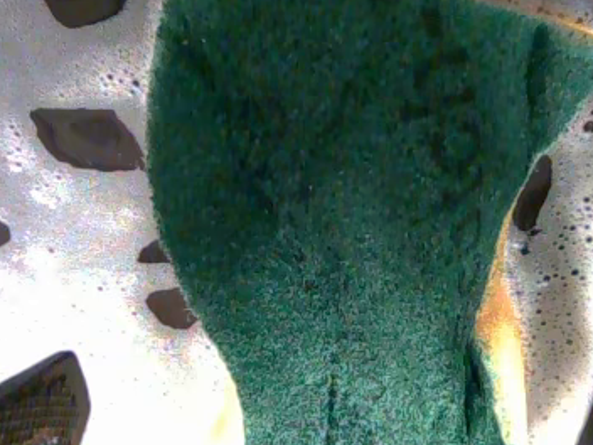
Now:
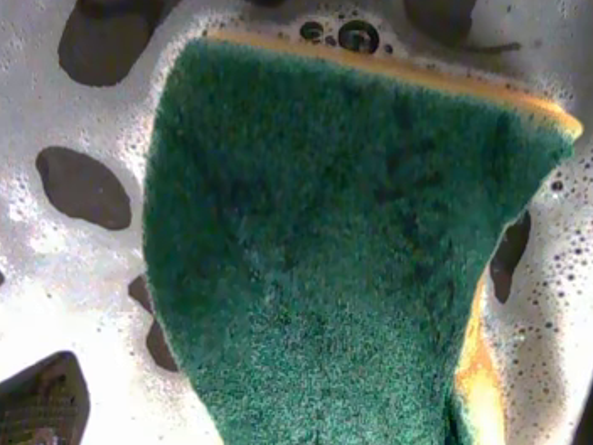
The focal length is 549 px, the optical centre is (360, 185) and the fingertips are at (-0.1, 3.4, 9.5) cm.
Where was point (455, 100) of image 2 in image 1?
[491, 5]
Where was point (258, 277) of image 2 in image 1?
[271, 208]
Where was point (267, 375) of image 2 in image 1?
[280, 314]
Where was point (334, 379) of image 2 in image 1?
[351, 320]
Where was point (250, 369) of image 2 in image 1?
[263, 308]
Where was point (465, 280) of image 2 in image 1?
[493, 214]
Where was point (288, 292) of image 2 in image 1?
[303, 225]
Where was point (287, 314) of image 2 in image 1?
[301, 249]
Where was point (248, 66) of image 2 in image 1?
out of view
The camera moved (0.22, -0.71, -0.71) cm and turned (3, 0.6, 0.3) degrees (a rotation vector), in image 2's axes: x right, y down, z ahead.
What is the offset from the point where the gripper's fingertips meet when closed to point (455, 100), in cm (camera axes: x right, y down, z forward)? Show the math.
Same point in image 1: (491, 5)
Lens distortion: small
Corrected for the turn = (491, 5) rotated by (-3, -0.6, -0.3) degrees = (482, 36)
Shift in y = 36 - 100 = -64 px
Pixels from centre = 36 - 185 = -149 px
Depth = (focal length * move down - pixels from centre * move ahead) / shift = (549 * (-0.71) - (-149) * (-0.71)) / (-64) = (-389.79 - 105.79) / (-64) = -495.58 / (-64) = 7.7 cm
Right of the camera = (x - centre x) * depth / focal length = (455 - 360) * 7.7 / 549 = 1.3 cm
Down from the camera = (y - centre y) * depth / focal length = (100 - 185) * 7.7 / 549 = -1.2 cm
From the fingertips = (right, down, depth) - fingertips = (1.3, -1.2, 7.7) - (-0.1, 3.4, 9.5) = (1.4, -4.6, -1.8) cm
Would closing now pinch that exact spot? no
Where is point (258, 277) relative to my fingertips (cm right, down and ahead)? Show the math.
Same point in image 1: (271, 208)
Lens distortion: small
Corrected for the turn = (271, 208) rotated by (-3, -0.6, -0.3) degrees = (265, 237)
Shift in y = 237 - 277 = -40 px
Pixels from centre = 237 - 185 = 52 px
Depth = (focal length * move down - pixels from centre * move ahead) / shift = (549 * (-0.71) - 52 * (-0.71)) / (-40) = (-389.79 - (-36.92)) / (-40) = -352.87 / (-40) = 8.8 cm
Right of the camera = (x - centre x) * depth / focal length = (258 - 360) * 8.8 / 549 = -1.6 cm
Down from the camera = (y - centre y) * depth / focal length = (277 - 185) * 8.8 / 549 = 1.5 cm
From the fingertips = (right, down, depth) - fingertips = (-1.6, 1.5, 8.8) - (-0.1, 3.4, 9.5) = (-1.5, -1.9, -0.7) cm
Would closing now pinch that exact spot? no
